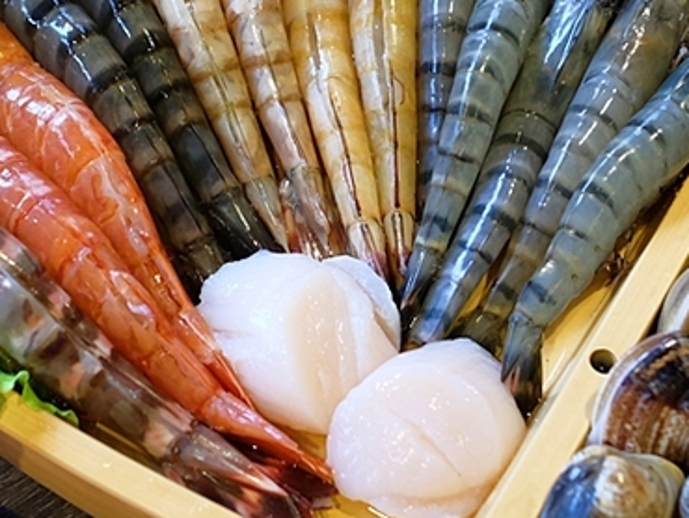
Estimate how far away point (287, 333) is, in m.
0.38
